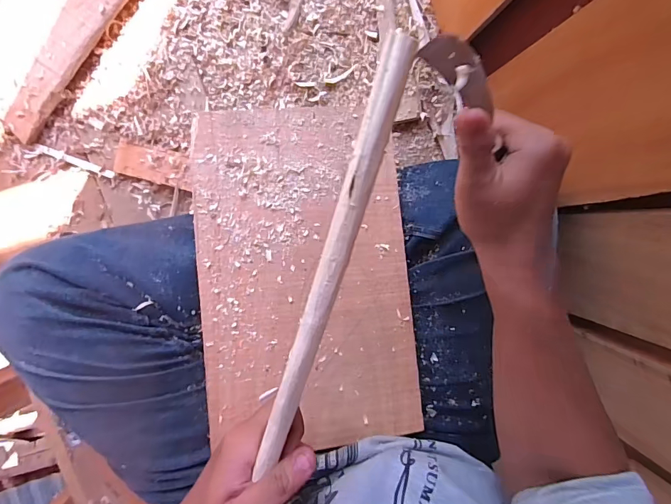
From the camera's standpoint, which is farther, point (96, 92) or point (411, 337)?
point (96, 92)

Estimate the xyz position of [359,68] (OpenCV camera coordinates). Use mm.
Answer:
(33, -250, 558)

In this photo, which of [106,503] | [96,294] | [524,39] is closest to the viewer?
[96,294]

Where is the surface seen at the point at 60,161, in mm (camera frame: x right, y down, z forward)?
(-369, -120, 547)

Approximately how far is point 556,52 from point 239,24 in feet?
1.299

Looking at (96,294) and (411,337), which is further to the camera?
(411,337)

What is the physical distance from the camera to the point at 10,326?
1.089 ft

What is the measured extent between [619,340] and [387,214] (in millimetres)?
286

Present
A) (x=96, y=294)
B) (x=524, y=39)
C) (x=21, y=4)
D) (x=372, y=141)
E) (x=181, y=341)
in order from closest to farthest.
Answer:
(x=372, y=141) < (x=96, y=294) < (x=181, y=341) < (x=524, y=39) < (x=21, y=4)

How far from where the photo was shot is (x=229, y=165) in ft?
1.262

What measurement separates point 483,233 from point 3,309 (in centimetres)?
37.7

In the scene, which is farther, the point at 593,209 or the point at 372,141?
the point at 593,209

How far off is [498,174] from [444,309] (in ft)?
0.634

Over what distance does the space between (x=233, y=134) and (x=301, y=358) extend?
254 millimetres

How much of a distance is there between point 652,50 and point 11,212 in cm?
71.3

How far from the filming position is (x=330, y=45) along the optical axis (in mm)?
555

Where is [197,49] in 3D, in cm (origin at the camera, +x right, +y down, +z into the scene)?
(-18.4, -26.9, 54.4)

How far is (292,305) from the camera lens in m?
0.387

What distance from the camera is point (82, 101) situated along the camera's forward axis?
1.780ft

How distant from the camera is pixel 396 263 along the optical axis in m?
0.411

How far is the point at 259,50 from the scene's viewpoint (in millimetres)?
555

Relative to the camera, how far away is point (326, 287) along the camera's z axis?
0.198 m

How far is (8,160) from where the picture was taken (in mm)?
540
